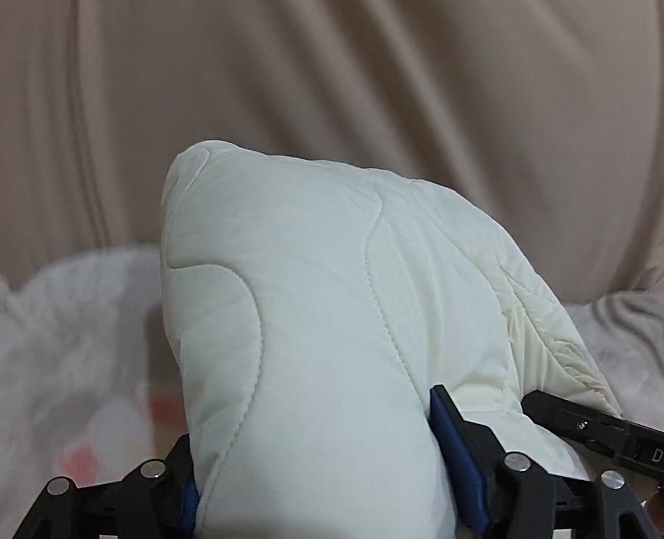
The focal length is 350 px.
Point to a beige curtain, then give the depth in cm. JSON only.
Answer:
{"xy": [276, 76], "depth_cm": 28.2}

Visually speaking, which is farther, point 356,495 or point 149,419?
point 149,419

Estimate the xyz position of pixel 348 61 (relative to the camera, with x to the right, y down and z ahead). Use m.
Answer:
(0.016, -0.197, 0.289)

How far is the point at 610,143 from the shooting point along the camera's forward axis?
1.372ft

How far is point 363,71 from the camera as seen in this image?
29.6 cm

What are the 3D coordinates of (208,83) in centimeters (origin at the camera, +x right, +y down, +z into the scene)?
(-11.0, -17.2, 27.2)

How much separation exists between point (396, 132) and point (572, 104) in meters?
0.312

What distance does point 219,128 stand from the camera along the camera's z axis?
294mm

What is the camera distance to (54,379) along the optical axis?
21.6 cm

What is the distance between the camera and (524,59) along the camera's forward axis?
332 millimetres

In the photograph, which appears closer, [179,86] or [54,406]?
[54,406]

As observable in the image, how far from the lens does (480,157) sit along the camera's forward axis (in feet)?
1.247

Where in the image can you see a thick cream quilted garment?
(310, 333)

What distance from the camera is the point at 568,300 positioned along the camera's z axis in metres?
0.569

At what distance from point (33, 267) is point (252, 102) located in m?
0.307

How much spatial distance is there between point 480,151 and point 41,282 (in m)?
0.517

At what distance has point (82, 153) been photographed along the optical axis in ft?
0.883

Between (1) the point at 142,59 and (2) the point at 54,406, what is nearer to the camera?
(2) the point at 54,406
